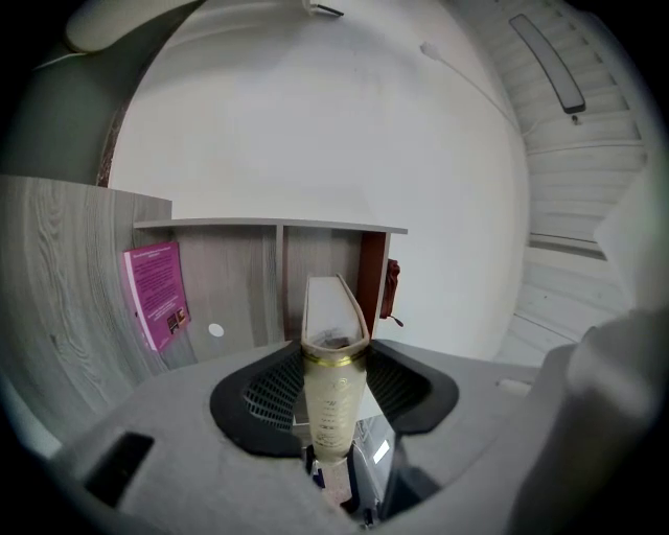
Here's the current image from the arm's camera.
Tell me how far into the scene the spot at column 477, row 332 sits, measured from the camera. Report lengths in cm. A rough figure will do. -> 72 centimeters
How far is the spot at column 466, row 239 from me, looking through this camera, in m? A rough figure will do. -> 0.54 meters
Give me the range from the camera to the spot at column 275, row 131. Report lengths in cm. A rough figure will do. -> 32 centimeters
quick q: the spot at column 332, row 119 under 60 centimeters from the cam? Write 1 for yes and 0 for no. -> 1
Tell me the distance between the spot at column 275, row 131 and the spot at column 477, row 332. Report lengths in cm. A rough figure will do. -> 132 centimeters
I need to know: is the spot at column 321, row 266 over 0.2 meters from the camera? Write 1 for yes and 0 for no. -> 1
